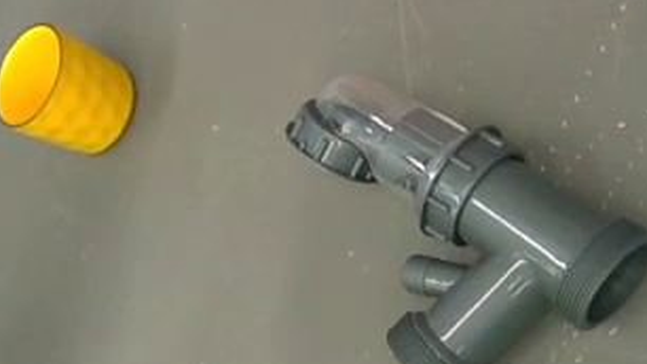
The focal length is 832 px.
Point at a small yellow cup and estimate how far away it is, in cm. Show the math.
Location: (63, 89)
Opposite edges: (3, 62), (128, 124)
Size in the image = √((128 - 3)² + (124 - 62)²) = 140 px
Physical size ≈ 11.9 cm
Depth = focal length × physical size / size in the image = 832 × 11.9 / 140 = 70.7 cm
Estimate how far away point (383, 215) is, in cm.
53.2
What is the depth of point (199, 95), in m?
0.661
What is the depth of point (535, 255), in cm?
40.9
